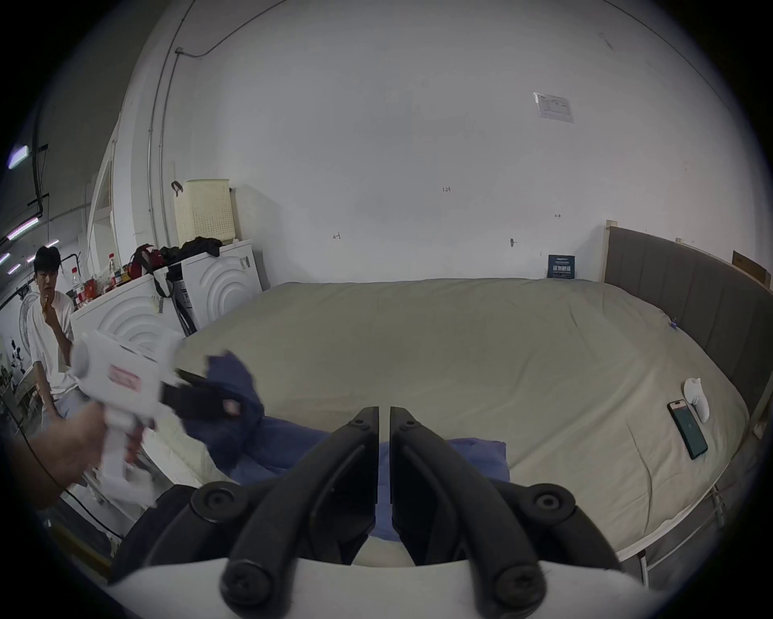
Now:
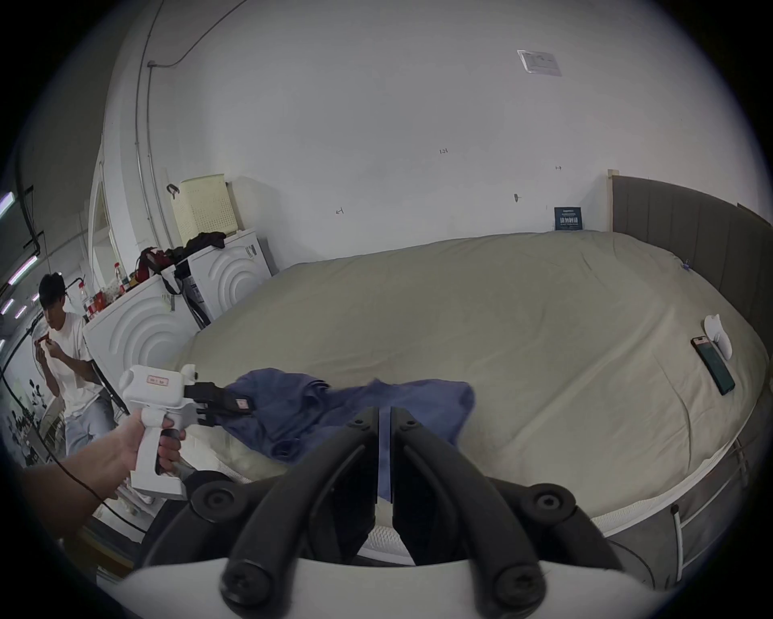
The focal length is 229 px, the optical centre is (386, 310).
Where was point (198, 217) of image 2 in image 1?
[198, 219]
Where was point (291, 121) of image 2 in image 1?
[302, 137]
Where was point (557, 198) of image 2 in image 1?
[552, 246]
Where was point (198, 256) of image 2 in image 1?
[192, 261]
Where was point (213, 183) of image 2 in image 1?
[217, 187]
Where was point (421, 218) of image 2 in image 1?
[416, 253]
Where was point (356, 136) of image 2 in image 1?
[362, 163]
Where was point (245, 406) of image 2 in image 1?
moved
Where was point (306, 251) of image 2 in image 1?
[300, 271]
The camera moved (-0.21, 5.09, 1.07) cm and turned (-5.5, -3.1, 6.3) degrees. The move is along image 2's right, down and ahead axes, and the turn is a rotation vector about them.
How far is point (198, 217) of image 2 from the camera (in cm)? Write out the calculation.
Same point in image 1: (198, 219)
Lens distortion: too large to triangulate
Estimated depth ≈ 104.6 cm
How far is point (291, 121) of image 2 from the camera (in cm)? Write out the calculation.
Same point in image 1: (302, 137)
Lens distortion: too large to triangulate
Estimated depth ≈ 99.4 cm
